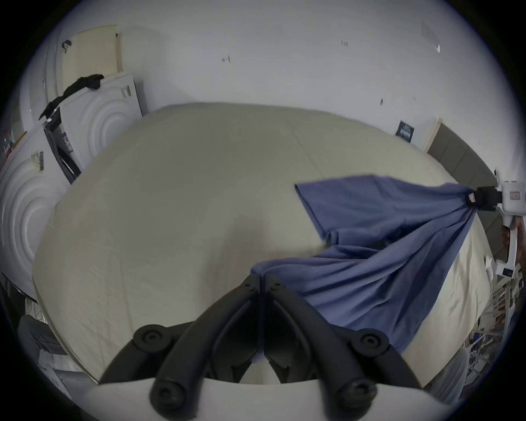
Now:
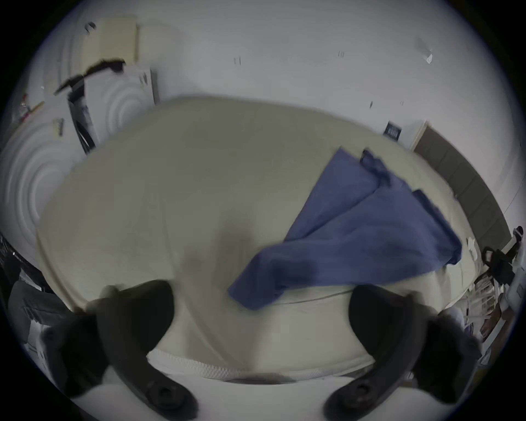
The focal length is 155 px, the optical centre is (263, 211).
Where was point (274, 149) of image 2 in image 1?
[261, 190]
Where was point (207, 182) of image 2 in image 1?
[166, 260]
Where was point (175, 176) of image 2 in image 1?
[133, 247]
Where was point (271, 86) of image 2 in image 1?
[267, 87]
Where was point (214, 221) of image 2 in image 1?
hidden
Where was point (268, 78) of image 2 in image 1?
[262, 78]
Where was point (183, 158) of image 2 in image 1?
[143, 214]
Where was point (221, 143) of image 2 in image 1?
[190, 185]
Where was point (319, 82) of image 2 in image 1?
[321, 80]
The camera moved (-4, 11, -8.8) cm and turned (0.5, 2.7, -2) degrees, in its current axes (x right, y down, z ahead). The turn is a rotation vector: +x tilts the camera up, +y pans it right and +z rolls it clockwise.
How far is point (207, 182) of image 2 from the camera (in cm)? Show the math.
Match in image 1: (166, 260)
Lens distortion: too large to triangulate
Estimated depth ≈ 24.9 cm
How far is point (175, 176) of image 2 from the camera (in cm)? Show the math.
Match in image 1: (133, 247)
Lens distortion: too large to triangulate
Estimated depth ≈ 24.8 cm
